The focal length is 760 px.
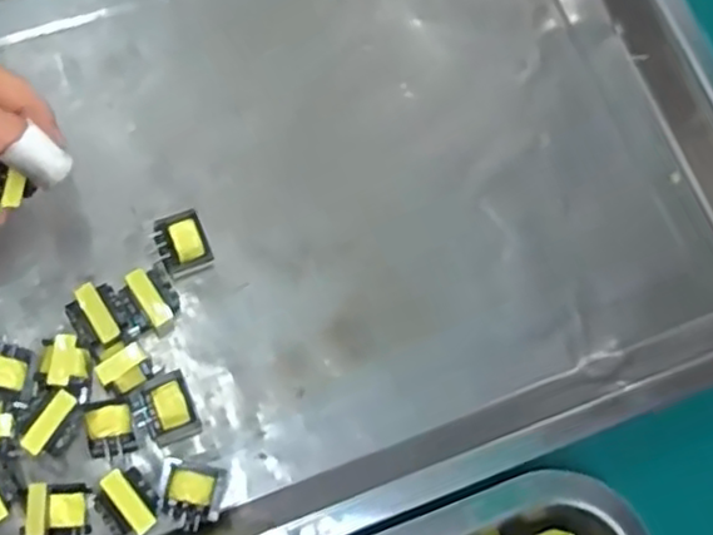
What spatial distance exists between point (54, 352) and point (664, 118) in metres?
0.293

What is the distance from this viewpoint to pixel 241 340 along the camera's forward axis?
0.314m

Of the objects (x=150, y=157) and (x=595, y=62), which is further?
(x=595, y=62)

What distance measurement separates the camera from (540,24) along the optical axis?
382 millimetres

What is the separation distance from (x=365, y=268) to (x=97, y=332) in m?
0.117

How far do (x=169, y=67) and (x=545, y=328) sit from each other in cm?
20.0

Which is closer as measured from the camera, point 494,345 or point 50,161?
point 50,161

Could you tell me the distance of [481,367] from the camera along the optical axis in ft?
1.094

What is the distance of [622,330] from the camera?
34.9 cm

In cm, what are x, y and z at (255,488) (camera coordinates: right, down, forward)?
(-4.0, 8.5, 30.1)

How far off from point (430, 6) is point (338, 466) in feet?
0.711

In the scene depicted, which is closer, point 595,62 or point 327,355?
point 327,355

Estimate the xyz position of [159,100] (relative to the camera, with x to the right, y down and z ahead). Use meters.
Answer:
(-0.087, -0.074, 0.328)

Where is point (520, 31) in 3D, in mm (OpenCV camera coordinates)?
(78, -115, 379)

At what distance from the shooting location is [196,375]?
30.6 cm

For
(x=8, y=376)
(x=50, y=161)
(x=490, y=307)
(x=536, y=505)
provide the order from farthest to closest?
(x=490, y=307), (x=536, y=505), (x=8, y=376), (x=50, y=161)

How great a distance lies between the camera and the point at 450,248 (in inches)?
13.65

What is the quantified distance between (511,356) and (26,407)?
0.197 m

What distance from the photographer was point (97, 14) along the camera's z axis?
0.328 m

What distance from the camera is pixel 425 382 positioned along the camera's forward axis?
0.328 metres

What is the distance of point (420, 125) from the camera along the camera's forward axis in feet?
1.166

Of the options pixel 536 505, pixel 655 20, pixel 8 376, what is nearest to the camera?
pixel 8 376
